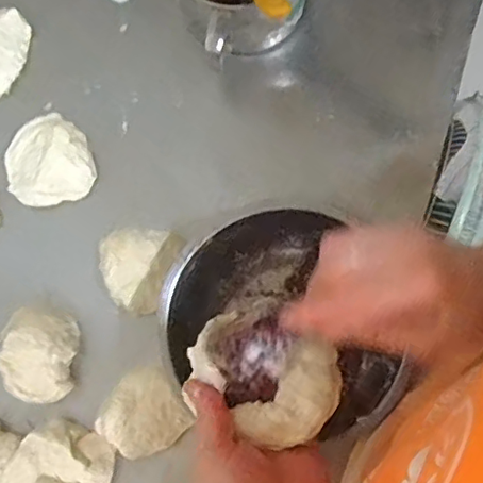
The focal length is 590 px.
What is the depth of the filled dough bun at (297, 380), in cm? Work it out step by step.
Opposite edges: (190, 378), (341, 378)
True size ~ 10.2 cm
Apparent size = 341 - 190 = 151 px
Distance from the camera = focal length * true size / apparent size = 590 * 10.2 / 151 = 39.9 cm
